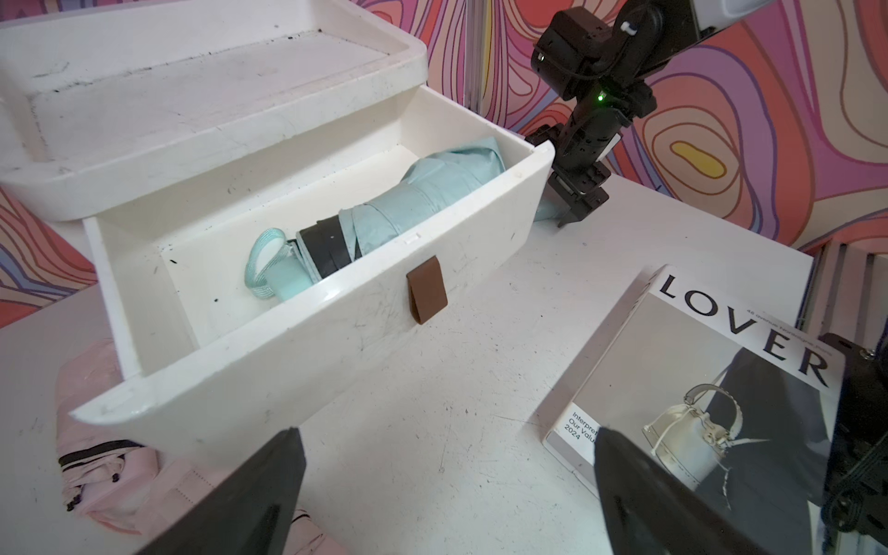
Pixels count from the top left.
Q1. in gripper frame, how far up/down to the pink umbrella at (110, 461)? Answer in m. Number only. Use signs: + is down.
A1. 0.165

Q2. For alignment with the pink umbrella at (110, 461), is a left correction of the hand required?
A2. Yes

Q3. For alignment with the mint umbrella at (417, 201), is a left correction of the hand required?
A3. Yes

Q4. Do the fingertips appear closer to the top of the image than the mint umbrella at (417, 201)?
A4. No

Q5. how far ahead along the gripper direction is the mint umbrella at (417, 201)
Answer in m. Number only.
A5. 0.132

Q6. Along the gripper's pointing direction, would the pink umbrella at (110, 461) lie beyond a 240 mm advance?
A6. No

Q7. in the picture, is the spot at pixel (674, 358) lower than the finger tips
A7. No

